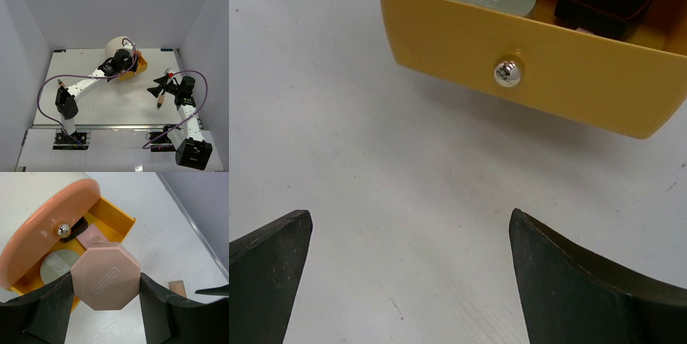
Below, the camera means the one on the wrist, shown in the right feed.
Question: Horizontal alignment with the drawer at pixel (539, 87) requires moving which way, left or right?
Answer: right

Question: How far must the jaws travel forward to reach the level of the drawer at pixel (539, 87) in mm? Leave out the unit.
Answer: 148

